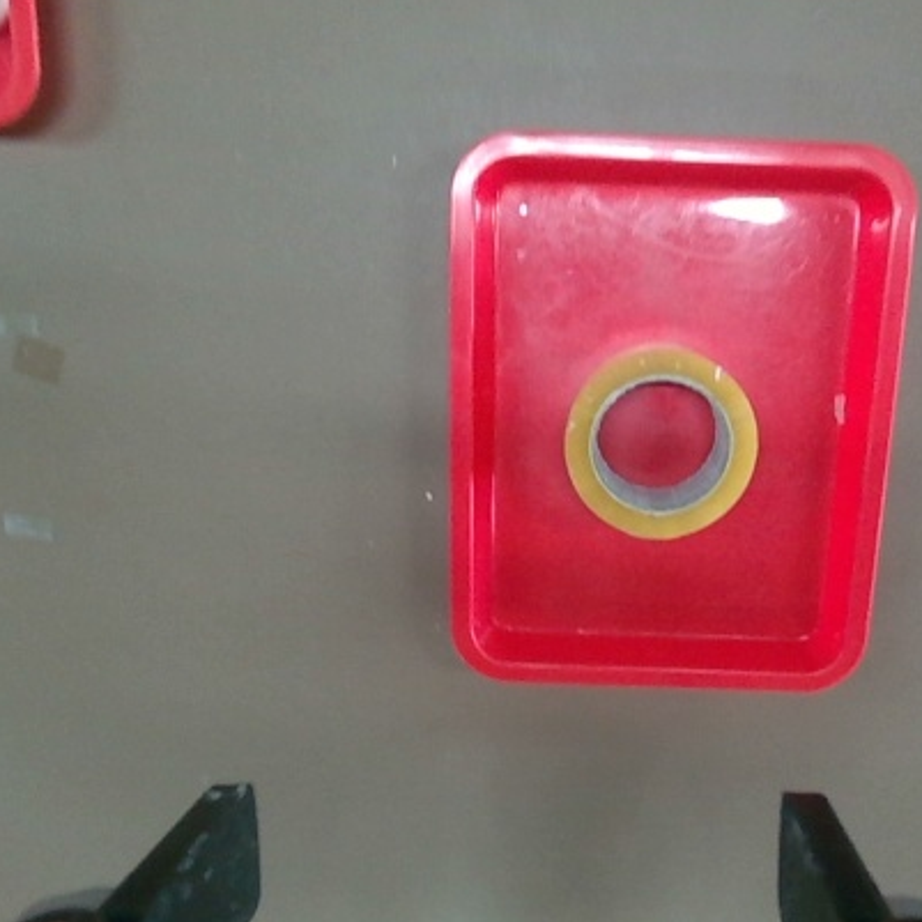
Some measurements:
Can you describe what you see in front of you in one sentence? A roll of yellowish tape lies in a red rectangular tray on a grey-brown surface, with part of another red item at the top left and two dark gripper fingers at the bottom.
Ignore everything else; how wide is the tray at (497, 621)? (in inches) 10.5 inches
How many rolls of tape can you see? One roll
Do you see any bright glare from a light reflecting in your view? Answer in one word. Yes
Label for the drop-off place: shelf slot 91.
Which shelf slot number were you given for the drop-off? Slot 91
